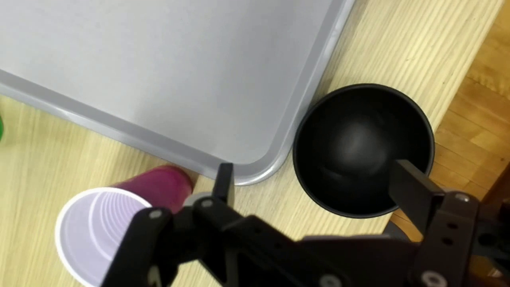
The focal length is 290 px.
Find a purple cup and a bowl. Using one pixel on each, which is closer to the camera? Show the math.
Purple cup: pixel (163, 185), depth ≈ 27.1 cm
Bowl: pixel (361, 139), depth ≈ 30.7 cm
Comparison: 27.1 < 30.7
Closer to the camera: purple cup
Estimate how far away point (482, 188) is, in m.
1.050
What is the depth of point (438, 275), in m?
0.070
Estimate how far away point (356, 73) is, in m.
0.301
